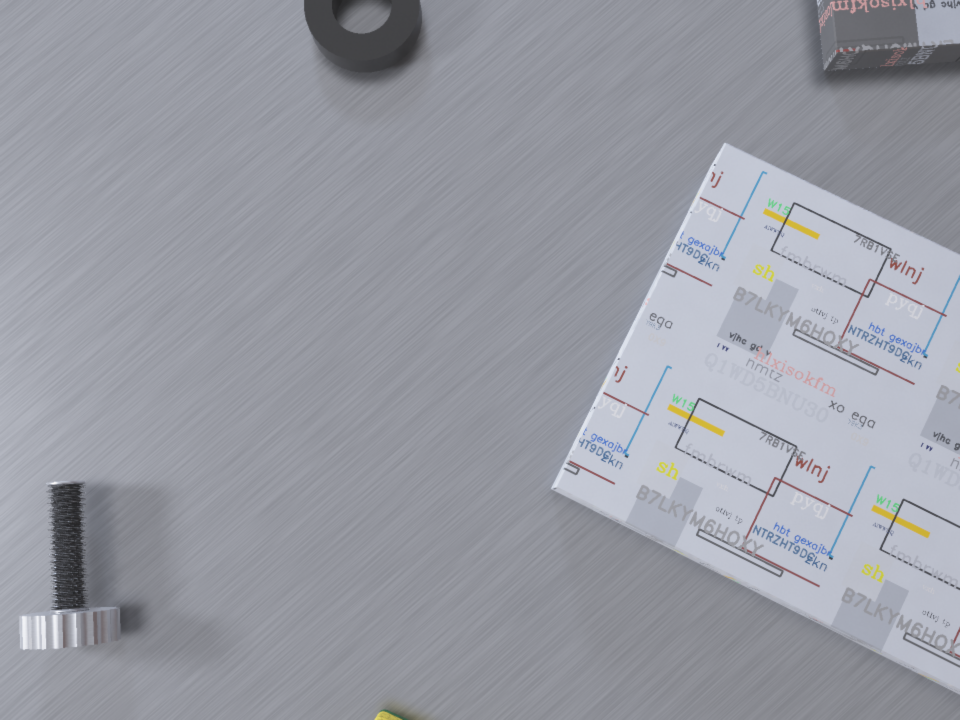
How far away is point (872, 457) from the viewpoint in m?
0.624

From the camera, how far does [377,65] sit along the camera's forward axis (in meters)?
0.694

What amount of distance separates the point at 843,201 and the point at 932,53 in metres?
0.110

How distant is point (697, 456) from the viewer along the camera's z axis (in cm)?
62.6

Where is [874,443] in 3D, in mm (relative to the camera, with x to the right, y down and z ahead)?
(190, 40, 625)

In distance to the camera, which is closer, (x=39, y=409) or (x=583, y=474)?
(x=583, y=474)

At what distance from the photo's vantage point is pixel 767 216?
63.9 cm

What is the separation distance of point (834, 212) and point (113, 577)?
1.351 ft

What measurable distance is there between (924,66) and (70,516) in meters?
0.506

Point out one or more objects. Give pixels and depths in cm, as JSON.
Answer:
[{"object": "bolt", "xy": [69, 580], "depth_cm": 64.5}]

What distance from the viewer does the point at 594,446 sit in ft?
2.058

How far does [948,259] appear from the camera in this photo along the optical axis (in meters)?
0.634

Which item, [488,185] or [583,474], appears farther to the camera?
[488,185]

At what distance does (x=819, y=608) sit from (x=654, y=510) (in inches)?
3.56

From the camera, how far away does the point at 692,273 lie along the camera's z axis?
0.636 meters

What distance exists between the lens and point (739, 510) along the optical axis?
2.041 ft

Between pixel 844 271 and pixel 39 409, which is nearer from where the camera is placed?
pixel 844 271

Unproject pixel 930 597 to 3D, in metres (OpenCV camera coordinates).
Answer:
(0.214, 0.113, 0.616)
